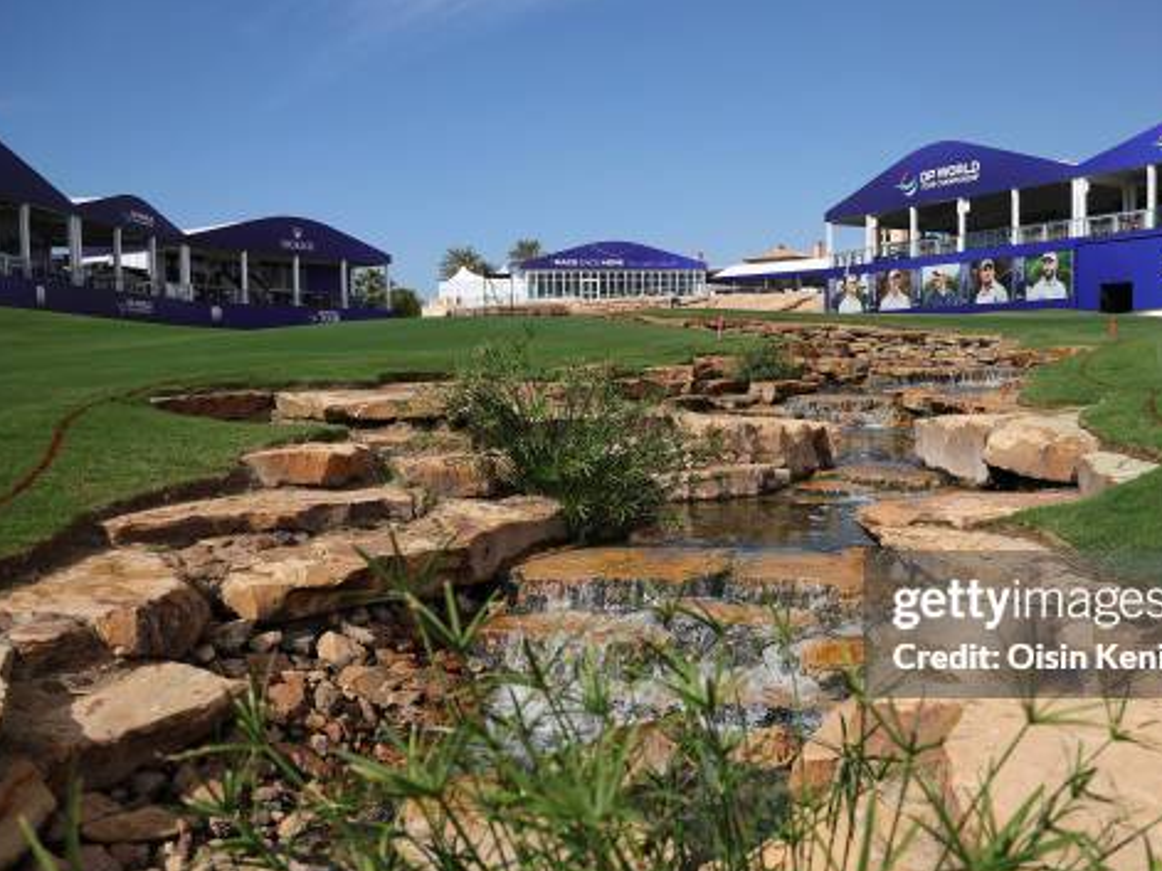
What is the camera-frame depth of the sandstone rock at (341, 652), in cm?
648.8
